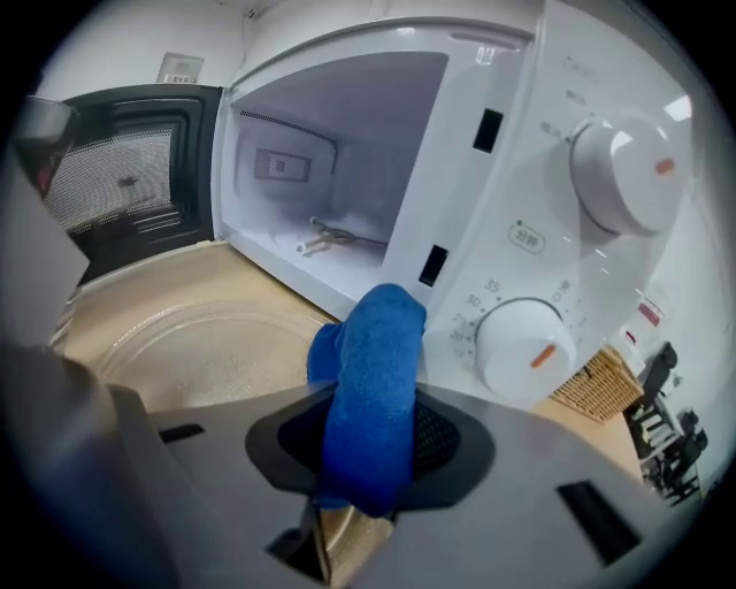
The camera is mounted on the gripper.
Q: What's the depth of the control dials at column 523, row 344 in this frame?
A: 4.9 cm.
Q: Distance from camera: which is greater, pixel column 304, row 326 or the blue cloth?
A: Pixel column 304, row 326.
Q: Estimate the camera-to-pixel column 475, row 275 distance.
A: 6.6 cm.
